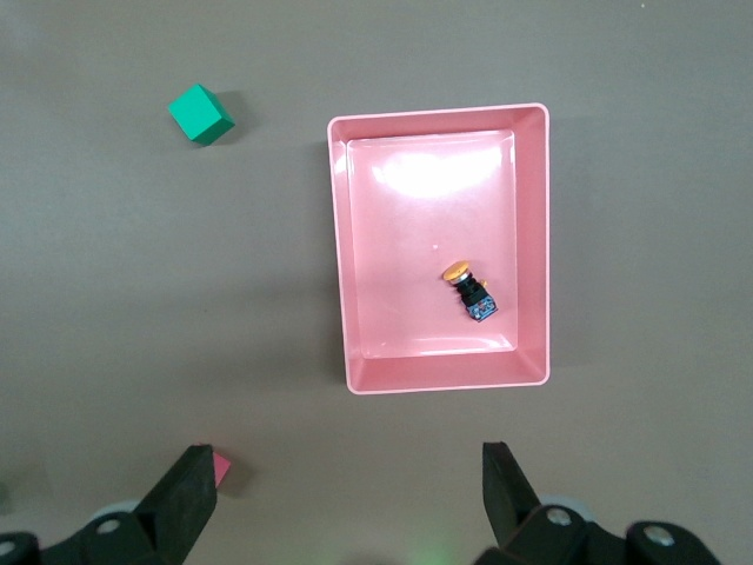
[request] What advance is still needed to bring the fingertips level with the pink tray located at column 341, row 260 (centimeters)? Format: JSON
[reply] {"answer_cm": 37}
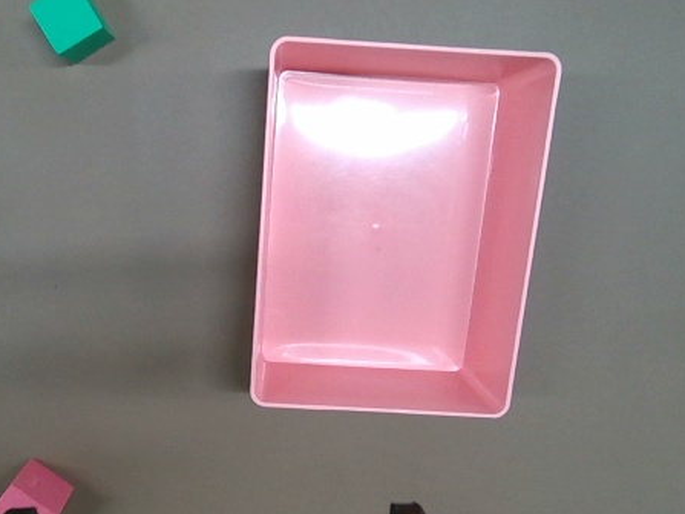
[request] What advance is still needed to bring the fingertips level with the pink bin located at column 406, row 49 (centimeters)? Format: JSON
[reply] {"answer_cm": 34}
